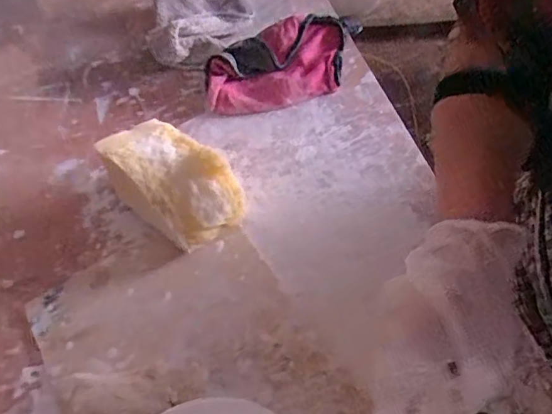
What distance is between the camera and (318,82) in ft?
2.128

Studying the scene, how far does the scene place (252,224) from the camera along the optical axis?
0.548 m

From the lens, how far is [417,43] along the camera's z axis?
150.2 cm

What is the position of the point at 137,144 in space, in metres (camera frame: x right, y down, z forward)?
(-0.144, -0.066, 0.521)

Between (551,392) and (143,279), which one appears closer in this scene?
(551,392)

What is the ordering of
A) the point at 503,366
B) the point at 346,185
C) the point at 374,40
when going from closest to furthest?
the point at 503,366, the point at 346,185, the point at 374,40

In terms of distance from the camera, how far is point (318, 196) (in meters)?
0.563

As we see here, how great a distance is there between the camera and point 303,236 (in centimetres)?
53.9

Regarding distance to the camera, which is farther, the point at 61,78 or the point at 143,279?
the point at 61,78

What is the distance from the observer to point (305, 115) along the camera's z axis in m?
0.635

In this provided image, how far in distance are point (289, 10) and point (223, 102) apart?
238 millimetres

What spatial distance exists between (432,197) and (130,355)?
352mm

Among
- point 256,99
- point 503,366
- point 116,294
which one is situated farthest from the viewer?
point 256,99

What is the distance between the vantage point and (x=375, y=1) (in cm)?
180.3

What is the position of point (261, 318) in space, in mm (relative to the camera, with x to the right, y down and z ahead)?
(-14, 109, 478)

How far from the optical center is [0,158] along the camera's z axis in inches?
25.41

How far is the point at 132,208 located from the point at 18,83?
0.318 m

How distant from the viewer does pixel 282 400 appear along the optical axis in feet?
1.425

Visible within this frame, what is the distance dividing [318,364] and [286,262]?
11.5 centimetres

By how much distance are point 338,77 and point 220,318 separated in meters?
0.361

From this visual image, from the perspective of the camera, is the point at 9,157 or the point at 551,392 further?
the point at 9,157

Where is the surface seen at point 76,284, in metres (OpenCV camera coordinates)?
(-0.209, 0.081, 0.528)

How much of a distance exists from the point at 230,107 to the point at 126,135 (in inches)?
6.09
